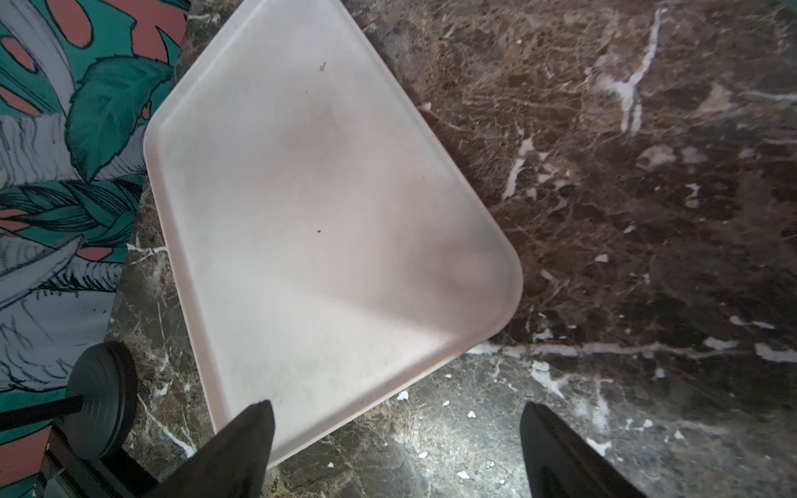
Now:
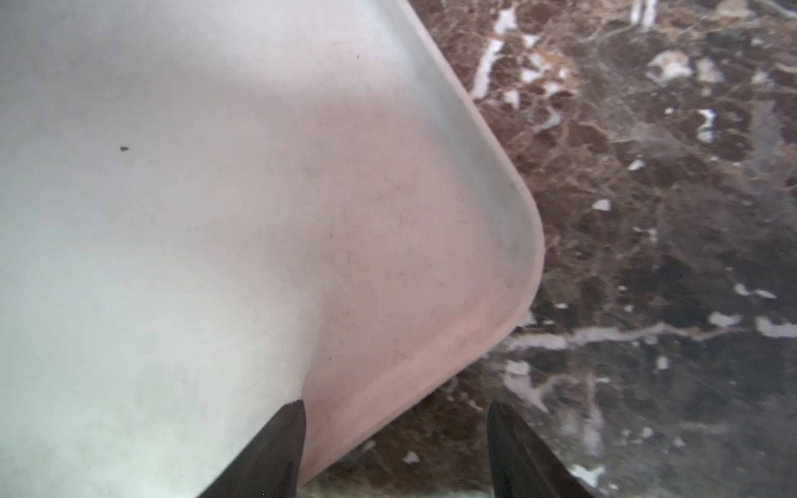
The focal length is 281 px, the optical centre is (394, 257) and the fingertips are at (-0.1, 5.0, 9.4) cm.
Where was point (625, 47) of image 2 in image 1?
[617, 149]
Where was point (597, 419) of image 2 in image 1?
[604, 408]
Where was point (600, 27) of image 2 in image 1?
[596, 138]
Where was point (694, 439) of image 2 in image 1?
[694, 435]
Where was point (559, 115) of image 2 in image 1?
[566, 200]
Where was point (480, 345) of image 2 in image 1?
[513, 348]
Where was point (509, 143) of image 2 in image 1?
[530, 222]
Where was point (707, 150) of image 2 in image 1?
[694, 214]
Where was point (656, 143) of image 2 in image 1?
[646, 212]
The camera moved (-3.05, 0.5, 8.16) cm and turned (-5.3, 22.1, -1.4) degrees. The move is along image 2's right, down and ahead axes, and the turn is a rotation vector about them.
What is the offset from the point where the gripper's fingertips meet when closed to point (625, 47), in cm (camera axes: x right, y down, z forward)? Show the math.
Match in image 1: (617, 149)
Lens distortion: small
With the camera's turn undone = (617, 149) rotated by (5.3, -22.1, 1.4) degrees = (483, 145)
Shift in x = 483 - 625 = -142 px
Pixels from centre = 483 - 394 = 89 px
Depth = (focal length · move right - pixels from centre · move ahead) / shift = (281 · (-3.05) - 89 · 8.16) / (-142) = (-857.05 - 726.24) / (-142) = -1583.29 / (-142) = 11.1 cm
Right of the camera ≈ 9.1 cm
Down from the camera ≈ -7.8 cm
From the fingertips = (right, down, depth) - fingertips = (9.1, -7.8, 11.1) - (-0.1, 5.0, 9.4) = (9.2, -12.8, 1.7) cm
Is that point where the fingertips would close? no
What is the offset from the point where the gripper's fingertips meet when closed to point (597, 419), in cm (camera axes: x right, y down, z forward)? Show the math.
Match in image 1: (604, 408)
Lens distortion: small
With the camera's turn undone = (604, 408) rotated by (5.3, -22.1, 1.4) degrees = (460, 357)
Shift in x = 460 - 597 = -137 px
Pixels from centre = 460 - 394 = 66 px
Depth = (focal length · move right - pixels from centre · move ahead) / shift = (281 · (-3.05) - 66 · 8.16) / (-137) = (-857.05 - 538.56) / (-137) = -1395.61 / (-137) = 10.2 cm
Right of the camera ≈ 7.4 cm
Down from the camera ≈ 5.5 cm
From the fingertips = (right, down, depth) - fingertips = (7.4, 5.5, 10.2) - (-0.1, 5.0, 9.4) = (7.5, 0.5, 0.8) cm
Is that point where the fingertips would close? no
